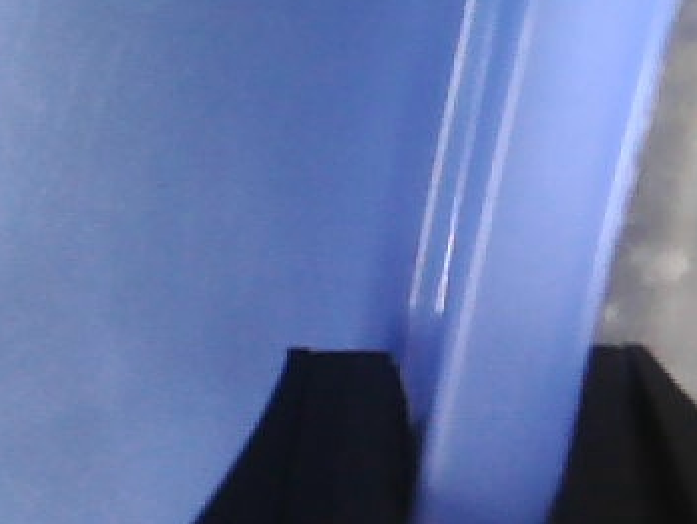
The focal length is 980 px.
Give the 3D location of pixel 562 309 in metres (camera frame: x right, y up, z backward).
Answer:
(0.020, -0.005, -0.093)

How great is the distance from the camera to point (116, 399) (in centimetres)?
20.1

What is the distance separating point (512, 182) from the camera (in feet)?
0.30

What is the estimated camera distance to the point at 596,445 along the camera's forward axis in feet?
0.31

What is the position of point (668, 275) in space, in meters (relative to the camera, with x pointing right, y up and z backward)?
(0.065, -0.003, -0.197)

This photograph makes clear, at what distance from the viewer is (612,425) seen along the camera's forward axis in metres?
0.10

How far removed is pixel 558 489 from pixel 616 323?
0.373ft

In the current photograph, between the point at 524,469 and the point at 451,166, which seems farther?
the point at 451,166

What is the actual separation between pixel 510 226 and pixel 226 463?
12.2 centimetres

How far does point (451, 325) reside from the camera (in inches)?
3.80

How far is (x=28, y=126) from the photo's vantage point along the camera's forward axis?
0.20 meters

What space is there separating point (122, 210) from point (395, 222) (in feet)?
0.17

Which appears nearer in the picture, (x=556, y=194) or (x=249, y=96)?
(x=556, y=194)

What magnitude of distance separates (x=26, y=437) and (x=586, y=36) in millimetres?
150

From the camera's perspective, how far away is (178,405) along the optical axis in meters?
0.20

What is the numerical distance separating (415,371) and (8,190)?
0.373 feet

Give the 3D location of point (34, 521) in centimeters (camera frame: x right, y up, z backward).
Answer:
(-5.9, -4.9, -20.5)

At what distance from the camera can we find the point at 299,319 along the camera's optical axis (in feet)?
0.64

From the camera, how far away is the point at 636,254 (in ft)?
0.65

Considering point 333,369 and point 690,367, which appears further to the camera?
point 690,367
